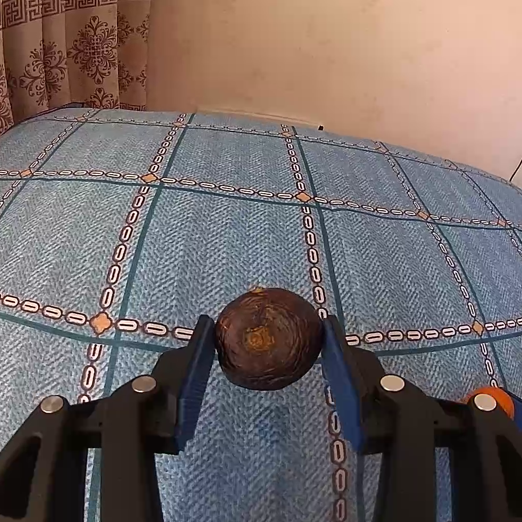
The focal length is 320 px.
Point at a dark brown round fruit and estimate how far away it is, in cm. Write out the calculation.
Location: (267, 334)
Opposite edges: (216, 339), (321, 339)
Apparent span = 321 - 216 = 105 px
True span ≈ 3.9 cm
Depth = focal length * true span / apparent span = 320 * 3.9 / 105 = 11.9 cm
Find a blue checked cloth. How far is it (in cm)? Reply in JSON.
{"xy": [72, 252], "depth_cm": 17.8}
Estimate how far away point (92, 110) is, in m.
0.347
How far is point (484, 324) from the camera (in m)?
0.198
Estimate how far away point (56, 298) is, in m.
0.155
